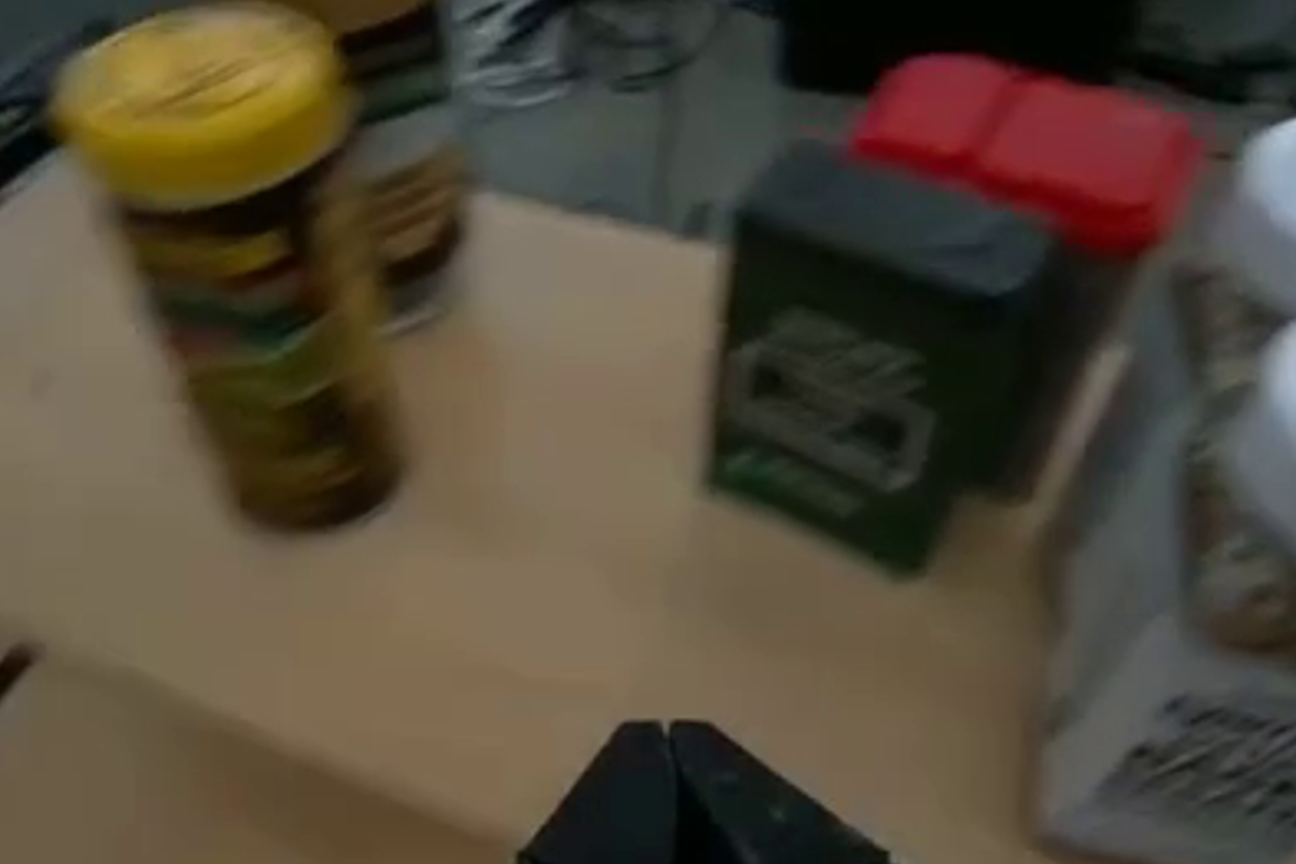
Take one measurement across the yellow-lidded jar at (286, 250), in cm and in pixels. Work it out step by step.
Real span ≈ 4.6 cm
Edges: (155, 314), (360, 215)
Span in the image = √((360 - 155)² + (314 - 215)²) = 228 px
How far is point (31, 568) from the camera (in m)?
0.266
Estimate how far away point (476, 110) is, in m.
2.110
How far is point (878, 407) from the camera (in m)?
0.222
